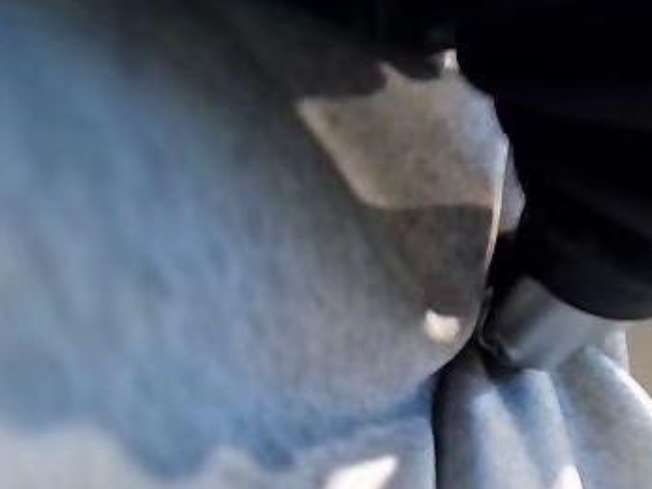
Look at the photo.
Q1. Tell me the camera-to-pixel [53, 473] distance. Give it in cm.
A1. 5.3 centimetres

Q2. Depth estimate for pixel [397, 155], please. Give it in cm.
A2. 8.6 centimetres

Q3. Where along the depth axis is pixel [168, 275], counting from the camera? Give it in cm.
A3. 6.4 centimetres

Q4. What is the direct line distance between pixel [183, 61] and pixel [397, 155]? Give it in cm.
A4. 3.2 centimetres

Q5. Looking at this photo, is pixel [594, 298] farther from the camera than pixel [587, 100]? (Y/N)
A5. Y

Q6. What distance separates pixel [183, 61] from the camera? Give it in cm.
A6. 6.6 centimetres

